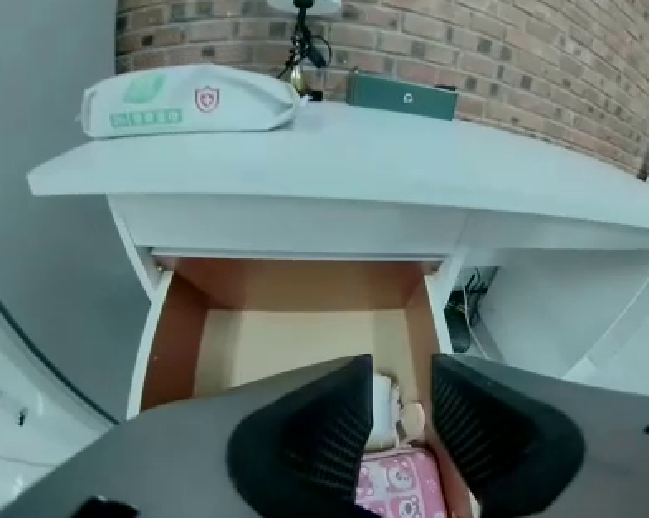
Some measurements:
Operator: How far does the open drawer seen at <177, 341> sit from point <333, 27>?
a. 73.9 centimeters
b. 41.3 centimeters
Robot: a
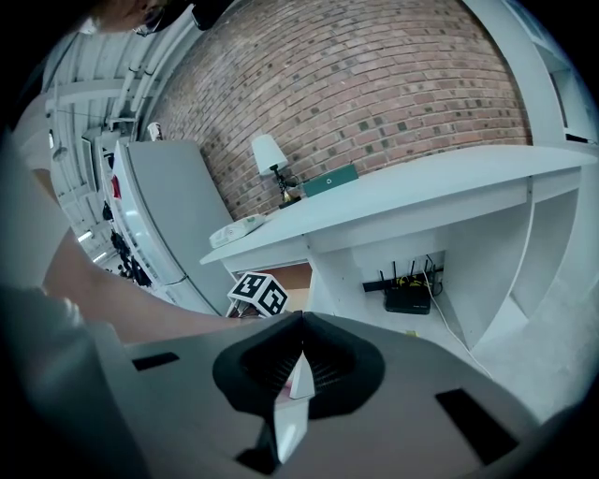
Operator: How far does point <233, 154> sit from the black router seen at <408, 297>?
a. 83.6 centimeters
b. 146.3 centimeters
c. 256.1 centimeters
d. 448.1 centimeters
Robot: b
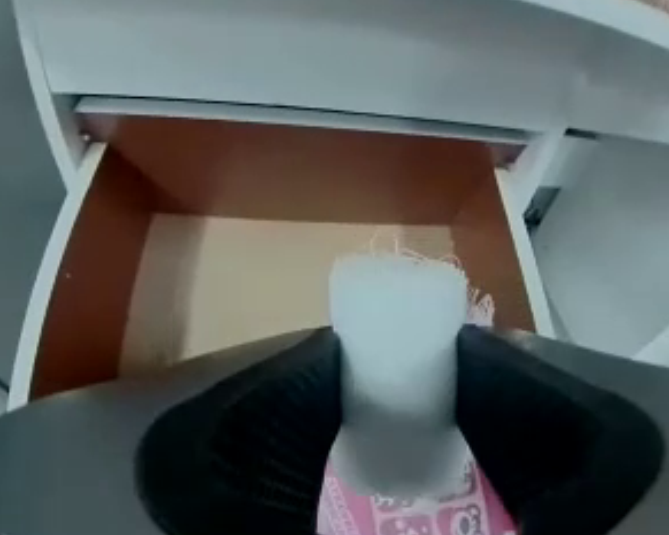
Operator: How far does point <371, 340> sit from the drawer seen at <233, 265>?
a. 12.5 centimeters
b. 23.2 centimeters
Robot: b
